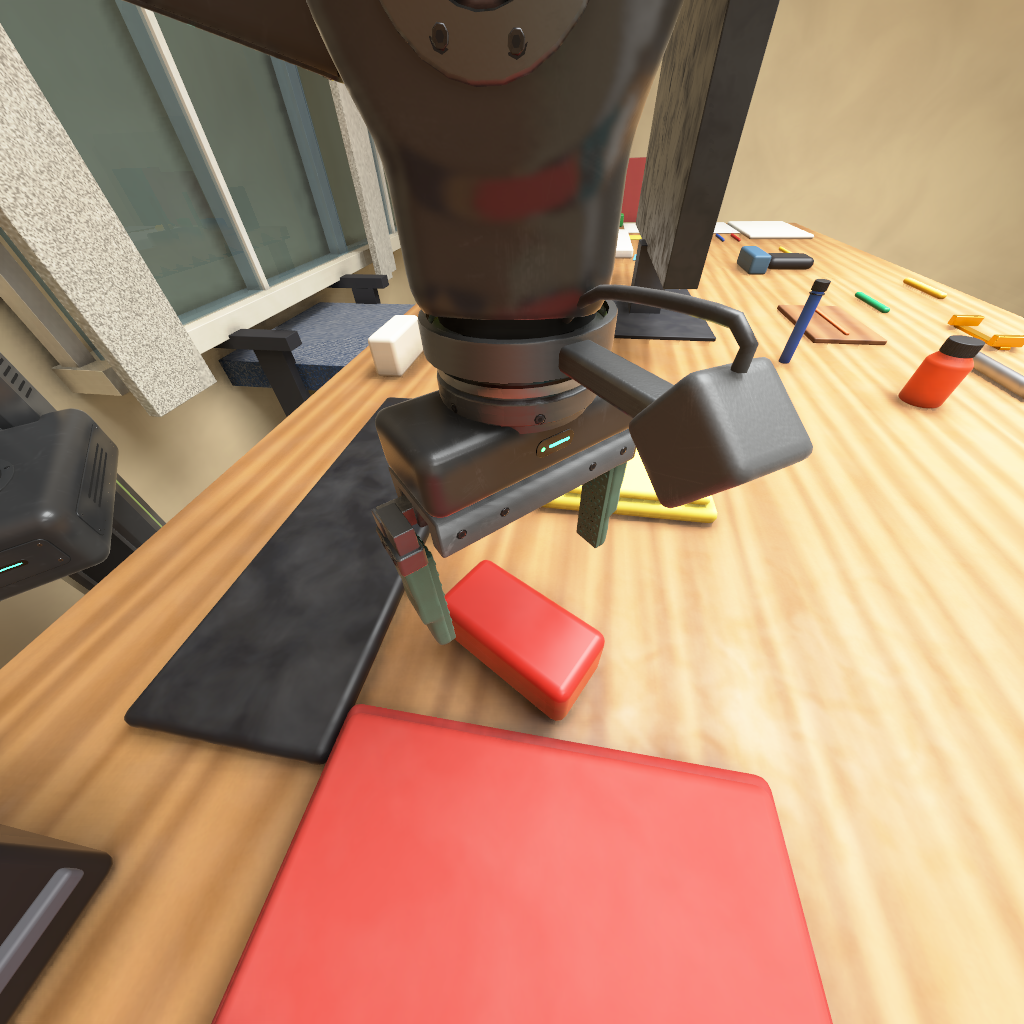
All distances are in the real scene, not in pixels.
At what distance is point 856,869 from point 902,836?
1.52 inches

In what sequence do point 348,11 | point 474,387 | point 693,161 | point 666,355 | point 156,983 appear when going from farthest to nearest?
point 666,355
point 693,161
point 156,983
point 474,387
point 348,11

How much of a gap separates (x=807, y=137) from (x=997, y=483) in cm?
281.7

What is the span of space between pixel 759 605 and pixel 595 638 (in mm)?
177

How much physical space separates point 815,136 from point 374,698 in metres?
3.347

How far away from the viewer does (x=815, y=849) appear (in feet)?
0.716

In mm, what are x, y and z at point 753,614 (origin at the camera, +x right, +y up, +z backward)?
(211, -90, -327)

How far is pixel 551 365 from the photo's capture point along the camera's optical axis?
11.3 cm

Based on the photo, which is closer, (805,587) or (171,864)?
(171,864)

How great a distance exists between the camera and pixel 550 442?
0.146 m

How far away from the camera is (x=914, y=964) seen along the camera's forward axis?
0.187 metres

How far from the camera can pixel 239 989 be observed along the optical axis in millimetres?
165

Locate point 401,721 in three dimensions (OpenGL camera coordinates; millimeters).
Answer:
(-72, -136, -243)

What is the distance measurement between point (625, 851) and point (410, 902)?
0.360 feet

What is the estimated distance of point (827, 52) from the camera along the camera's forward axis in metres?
1.863

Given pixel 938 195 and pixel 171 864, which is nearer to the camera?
pixel 171 864

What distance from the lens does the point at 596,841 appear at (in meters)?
0.196

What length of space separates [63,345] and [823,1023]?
1408 millimetres

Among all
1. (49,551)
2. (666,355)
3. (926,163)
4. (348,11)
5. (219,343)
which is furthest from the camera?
(926,163)

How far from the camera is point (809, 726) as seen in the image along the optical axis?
0.264 meters

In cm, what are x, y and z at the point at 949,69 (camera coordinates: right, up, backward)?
(215.3, 217.8, -183.9)

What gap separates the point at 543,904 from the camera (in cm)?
18.1

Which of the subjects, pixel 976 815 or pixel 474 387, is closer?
pixel 474 387
